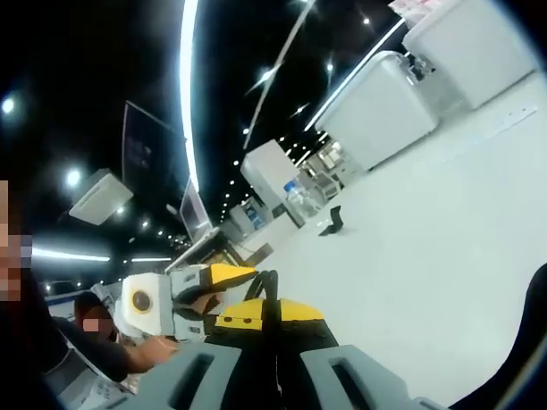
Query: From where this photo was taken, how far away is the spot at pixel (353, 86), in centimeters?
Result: Roughly 45.9 cm
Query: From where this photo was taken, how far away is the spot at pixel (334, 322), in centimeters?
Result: Roughly 13.0 cm
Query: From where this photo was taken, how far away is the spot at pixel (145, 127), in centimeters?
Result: Roughly 60.0 cm
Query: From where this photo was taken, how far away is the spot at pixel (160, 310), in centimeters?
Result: Roughly 16.3 cm
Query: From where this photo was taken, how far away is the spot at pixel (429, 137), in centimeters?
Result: Roughly 39.1 cm
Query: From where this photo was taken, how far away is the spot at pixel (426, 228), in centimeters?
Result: Roughly 13.8 cm
